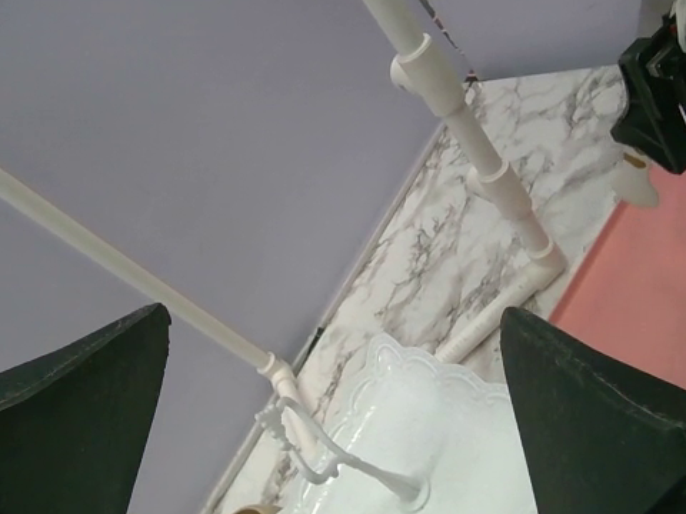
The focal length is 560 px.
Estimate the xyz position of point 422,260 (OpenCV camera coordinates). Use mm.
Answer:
(113, 5, 797)

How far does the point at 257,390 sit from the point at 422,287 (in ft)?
0.928

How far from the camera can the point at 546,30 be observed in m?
0.845

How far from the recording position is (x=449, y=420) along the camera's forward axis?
1.042ft

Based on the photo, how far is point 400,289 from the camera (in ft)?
2.598

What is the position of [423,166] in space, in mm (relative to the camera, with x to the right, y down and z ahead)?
(135, -151, 929)

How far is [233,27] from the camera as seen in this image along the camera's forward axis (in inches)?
28.62

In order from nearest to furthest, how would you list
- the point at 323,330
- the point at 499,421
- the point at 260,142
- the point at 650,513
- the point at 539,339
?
1. the point at 650,513
2. the point at 539,339
3. the point at 499,421
4. the point at 260,142
5. the point at 323,330

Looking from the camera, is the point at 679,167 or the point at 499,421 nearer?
the point at 499,421

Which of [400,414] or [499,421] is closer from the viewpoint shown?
[499,421]

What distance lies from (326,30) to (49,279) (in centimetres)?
50.1

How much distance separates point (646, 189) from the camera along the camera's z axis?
0.472 m

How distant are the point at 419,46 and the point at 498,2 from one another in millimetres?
494

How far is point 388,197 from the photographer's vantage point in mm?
922

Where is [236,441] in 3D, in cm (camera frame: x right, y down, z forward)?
(-15.2, 26.5, 81.1)

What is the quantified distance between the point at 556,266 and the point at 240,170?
42.2 centimetres

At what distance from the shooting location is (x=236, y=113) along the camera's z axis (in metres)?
0.745

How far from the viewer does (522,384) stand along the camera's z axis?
0.129m

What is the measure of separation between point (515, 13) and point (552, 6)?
6.4 cm

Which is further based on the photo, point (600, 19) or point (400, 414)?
point (600, 19)

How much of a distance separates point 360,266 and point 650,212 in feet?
1.377

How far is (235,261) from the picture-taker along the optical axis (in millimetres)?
772

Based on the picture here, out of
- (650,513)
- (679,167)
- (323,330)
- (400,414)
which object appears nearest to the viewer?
(650,513)
